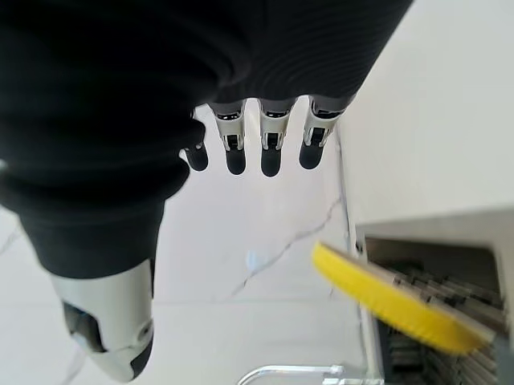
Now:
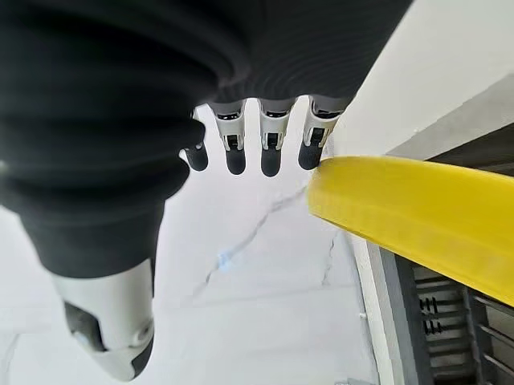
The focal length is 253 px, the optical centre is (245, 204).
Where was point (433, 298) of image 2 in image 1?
hidden
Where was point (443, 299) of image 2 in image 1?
hidden
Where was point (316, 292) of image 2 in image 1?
[323, 300]
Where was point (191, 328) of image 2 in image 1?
[227, 317]
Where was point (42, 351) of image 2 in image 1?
hidden
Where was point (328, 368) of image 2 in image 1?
[328, 360]
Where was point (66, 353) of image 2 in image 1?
hidden
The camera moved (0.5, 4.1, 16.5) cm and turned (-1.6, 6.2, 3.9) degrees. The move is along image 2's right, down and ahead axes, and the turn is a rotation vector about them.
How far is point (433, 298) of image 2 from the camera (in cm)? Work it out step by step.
Match in image 1: hidden, so can't triangulate
Estimated depth ≈ 27.7 cm
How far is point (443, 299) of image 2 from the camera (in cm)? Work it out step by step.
Match in image 1: hidden, so can't triangulate
Estimated depth ≈ 27.3 cm
